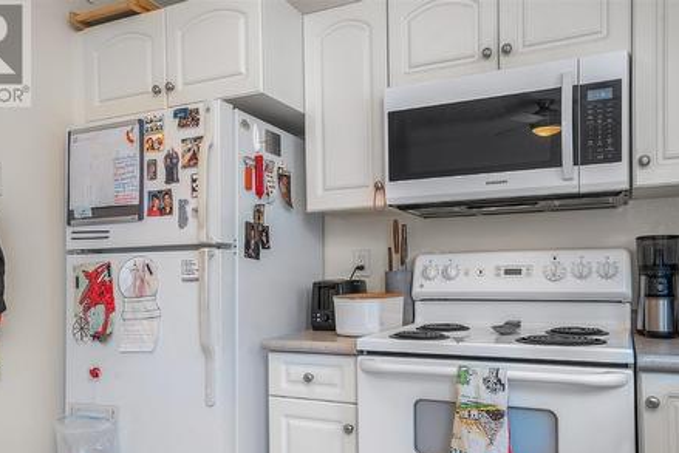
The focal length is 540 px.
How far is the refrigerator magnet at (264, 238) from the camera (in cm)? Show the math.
Edge pixels: (264, 225), (266, 249)
Actual size ~ 9.6 cm
Apparent size = sqrt((266 - 264)**2 + (249 - 225)**2) = 24 px
Depth = focal length * actual size / apparent size = 540 * 9.6 / 24 = 216.0 cm
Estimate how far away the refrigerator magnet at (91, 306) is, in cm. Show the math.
Edge pixels: (96, 263), (93, 341)
Actual size ~ 29.8 cm
Apparent size = sqrt((96 - 93)**2 + (341 - 263)**2) = 78 px
Depth = focal length * actual size / apparent size = 540 * 29.8 / 78 = 206.3 cm
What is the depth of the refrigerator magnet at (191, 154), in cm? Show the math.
Edge pixels: (192, 136), (190, 168)
Actual size ~ 11.1 cm
Apparent size = sqrt((192 - 190)**2 + (168 - 136)**2) = 32 px
Depth = focal length * actual size / apparent size = 540 * 11.1 / 32 = 187.3 cm
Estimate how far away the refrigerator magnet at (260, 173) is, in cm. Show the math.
Edge pixels: (259, 153), (259, 198)
Actual size ~ 17.6 cm
Apparent size = 198 - 153 = 45 px
Depth = focal length * actual size / apparent size = 540 * 17.6 / 45 = 211.2 cm
